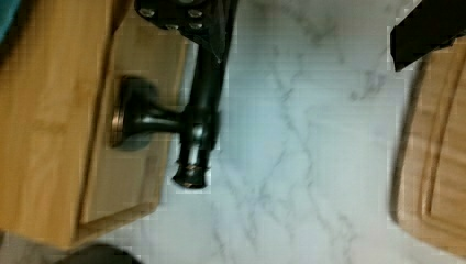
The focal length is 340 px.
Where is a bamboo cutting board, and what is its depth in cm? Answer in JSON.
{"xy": [429, 204], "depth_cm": 26.4}
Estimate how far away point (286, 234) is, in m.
0.303
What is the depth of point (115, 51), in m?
0.206
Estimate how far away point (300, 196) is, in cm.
30.0
